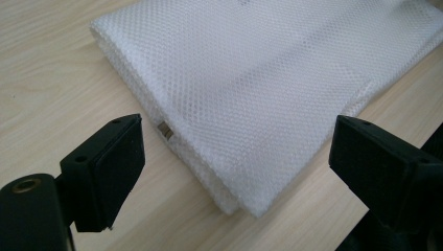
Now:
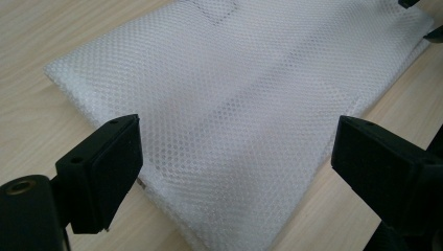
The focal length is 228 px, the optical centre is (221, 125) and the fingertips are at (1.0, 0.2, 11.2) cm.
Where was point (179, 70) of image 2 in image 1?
[208, 39]
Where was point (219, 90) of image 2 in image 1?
[242, 61]
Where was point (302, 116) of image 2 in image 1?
[316, 91]
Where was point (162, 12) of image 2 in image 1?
out of view
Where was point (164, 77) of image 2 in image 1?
[194, 43]
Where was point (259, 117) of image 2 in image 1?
[277, 88]
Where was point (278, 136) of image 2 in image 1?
[292, 105]
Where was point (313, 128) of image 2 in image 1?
[326, 101]
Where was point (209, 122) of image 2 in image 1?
[232, 87]
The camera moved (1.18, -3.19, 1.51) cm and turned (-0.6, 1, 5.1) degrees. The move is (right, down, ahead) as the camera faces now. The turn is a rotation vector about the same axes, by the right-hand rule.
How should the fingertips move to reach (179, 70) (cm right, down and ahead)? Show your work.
In image 1: (208, 39)
Lens distortion: small
Corrected for the turn = (208, 39) rotated by (0.6, -1, -5.1) degrees = (196, 38)
Shift in y = 38 - 70 = -32 px
Pixels from centre = 38 - 125 = -87 px
Depth = (focal length · move down - pixels from centre · move ahead) / shift = (228 · (-3.19) - (-87) · 1.51) / (-32) = (-727.32 - (-131.37)) / (-32) = -595.95 / (-32) = 18.6 cm
Right of the camera = (x - centre x) · depth / focal length = (179 - 221) · 18.6 / 228 = -3.4 cm
Down from the camera = (y - centre y) · depth / focal length = (70 - 125) · 18.6 / 228 = -4.5 cm
Offset = (right, down, depth) - fingertips = (-3.4, -4.5, 18.6) - (1.0, 0.2, 11.2) = (-4.4, -4.7, 7.4) cm
Would closing now pinch that exact spot? no
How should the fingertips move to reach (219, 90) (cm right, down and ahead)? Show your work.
In image 1: (242, 61)
Lens distortion: small
Corrected for the turn = (242, 61) rotated by (0.6, -1, -5.1) degrees = (232, 57)
Shift in y = 57 - 90 = -33 px
Pixels from centre = 57 - 125 = -68 px
Depth = (focal length · move down - pixels from centre · move ahead) / shift = (228 · (-3.19) - (-68) · 1.51) / (-33) = (-727.32 - (-102.68)) / (-33) = -624.64 / (-33) = 18.9 cm
Right of the camera = (x - centre x) · depth / focal length = (219 - 221) · 18.9 / 228 = -0.2 cm
Down from the camera = (y - centre y) · depth / focal length = (90 - 125) · 18.9 / 228 = -2.9 cm
Offset = (right, down, depth) - fingertips = (-0.2, -2.9, 18.9) - (1.0, 0.2, 11.2) = (-1.2, -3.1, 7.7) cm
Would closing now pinch that exact spot? no
